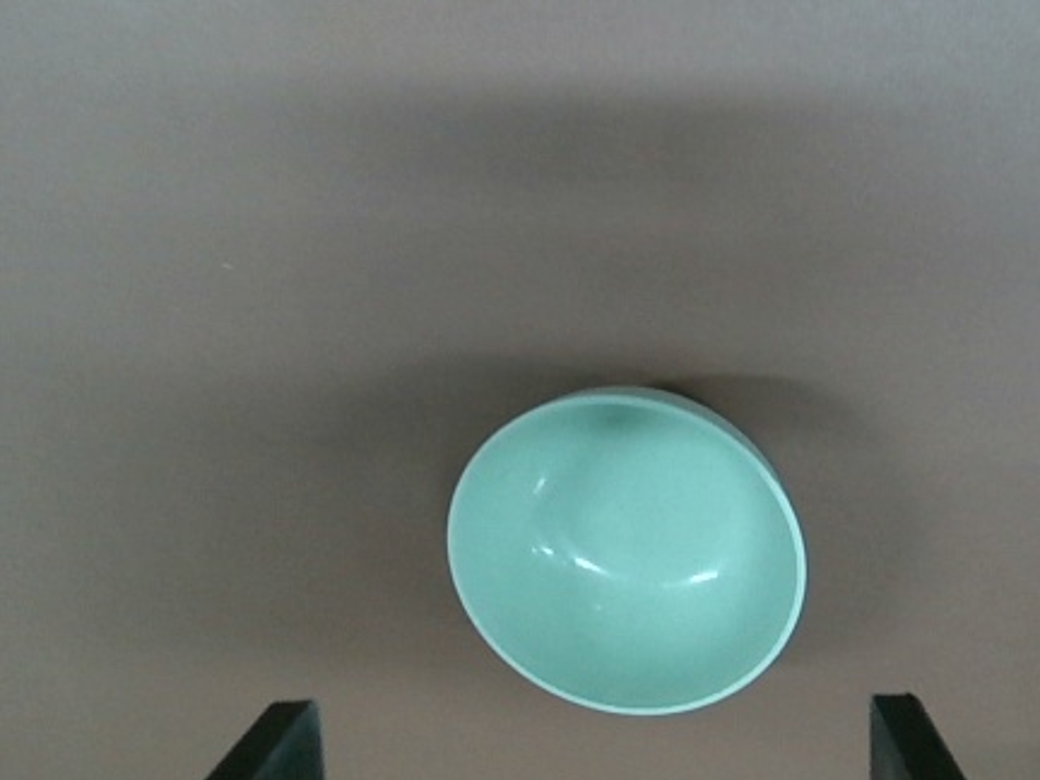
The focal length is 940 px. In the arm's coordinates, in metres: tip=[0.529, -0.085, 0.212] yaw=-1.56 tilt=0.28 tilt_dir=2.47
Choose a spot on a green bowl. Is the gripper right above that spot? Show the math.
Green bowl: at (624, 540)
Where the gripper would land: (723, 344)
Gap right in the image ≈ -0.041 m
Gap up in the image ≈ -0.087 m
Image right, in the arm's axes = (cos(yaw), sin(yaw)) = (cos(-1.56), sin(-1.56)) = (0.011, -1.000)
Image up, in the arm's axes = (-sin(yaw), cos(yaw)) = (1.000, 0.011)
Move = gap right × image right + gap up × image up = -0.041 × (0.011, -1.000) + (-0.087) × (1.000, 0.011) = (-0.087, 0.040) m
Goal = tip + move = (0.529, -0.085) + (-0.087, 0.040) = (0.442, -0.045) m
Length of the move = √((-0.087)² + 0.040²) = 0.096 m
Lined up (within 0.02 m)? 0.096 ≥ 0.02, so no
